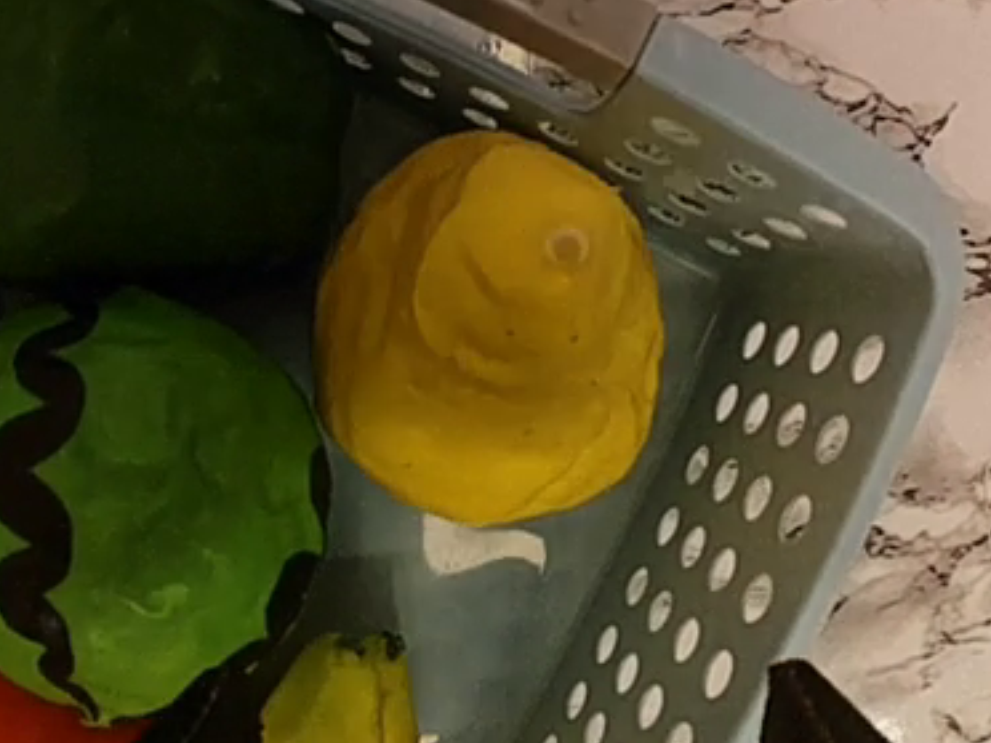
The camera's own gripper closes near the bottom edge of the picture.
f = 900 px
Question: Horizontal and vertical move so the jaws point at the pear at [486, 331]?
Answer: You'd go 0.3cm left and 2.4cm up.

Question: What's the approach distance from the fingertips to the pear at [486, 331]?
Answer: The pear at [486, 331]: 4.7cm.

